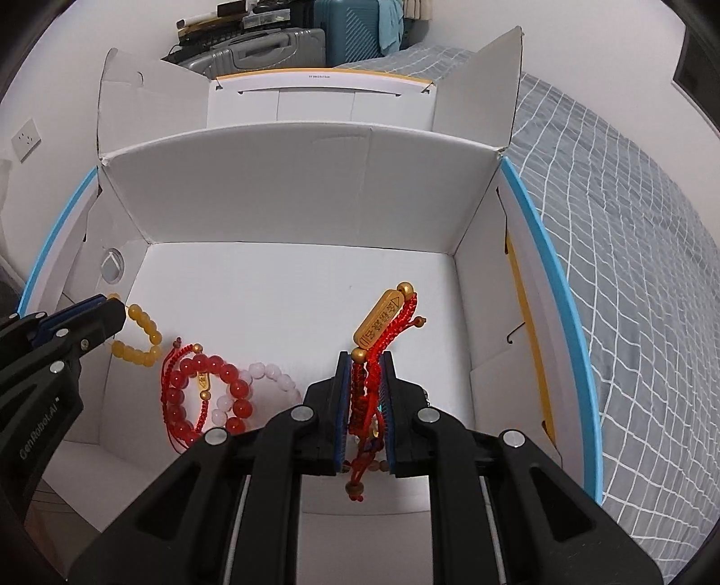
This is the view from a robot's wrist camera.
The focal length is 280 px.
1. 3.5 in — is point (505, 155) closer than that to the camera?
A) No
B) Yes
A
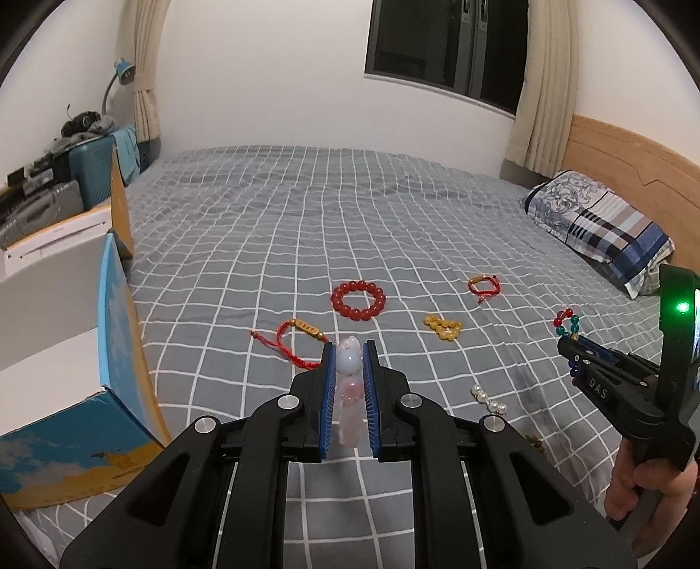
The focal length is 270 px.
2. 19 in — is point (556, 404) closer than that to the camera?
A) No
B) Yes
B
